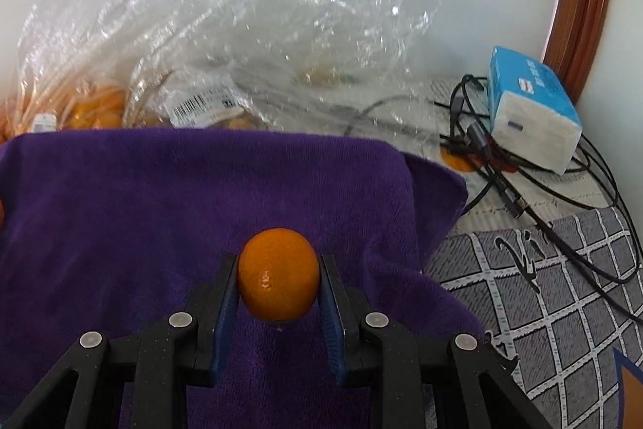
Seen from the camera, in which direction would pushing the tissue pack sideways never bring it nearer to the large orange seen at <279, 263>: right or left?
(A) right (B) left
A
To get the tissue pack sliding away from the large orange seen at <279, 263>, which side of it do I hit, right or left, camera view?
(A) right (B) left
B
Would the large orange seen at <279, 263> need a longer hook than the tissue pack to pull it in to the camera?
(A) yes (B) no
B
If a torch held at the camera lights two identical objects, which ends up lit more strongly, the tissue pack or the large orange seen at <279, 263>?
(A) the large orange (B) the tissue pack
A
